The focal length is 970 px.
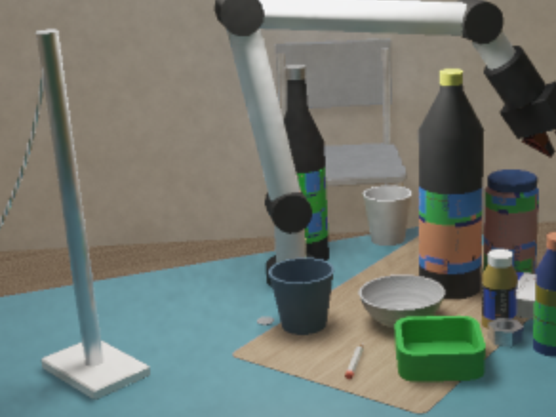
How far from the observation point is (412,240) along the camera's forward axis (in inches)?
61.58

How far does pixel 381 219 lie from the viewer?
5.030 feet

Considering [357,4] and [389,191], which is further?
[389,191]

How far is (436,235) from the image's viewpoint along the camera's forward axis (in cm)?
131.7

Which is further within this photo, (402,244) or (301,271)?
(402,244)

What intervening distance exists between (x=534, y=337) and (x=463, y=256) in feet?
0.57

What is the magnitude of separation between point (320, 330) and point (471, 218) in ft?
0.84

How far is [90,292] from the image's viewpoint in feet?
3.82

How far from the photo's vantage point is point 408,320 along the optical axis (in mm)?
1210

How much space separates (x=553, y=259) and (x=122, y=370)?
53.3 centimetres

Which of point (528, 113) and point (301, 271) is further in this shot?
point (528, 113)

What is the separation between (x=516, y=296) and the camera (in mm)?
1241

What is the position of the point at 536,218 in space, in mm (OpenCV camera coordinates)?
(363, 13, 1352)

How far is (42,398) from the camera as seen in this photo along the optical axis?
115.5 cm

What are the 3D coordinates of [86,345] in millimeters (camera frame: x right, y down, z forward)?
(-231, 166, 1184)

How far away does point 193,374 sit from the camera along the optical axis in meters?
1.19

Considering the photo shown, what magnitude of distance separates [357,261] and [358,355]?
325 mm
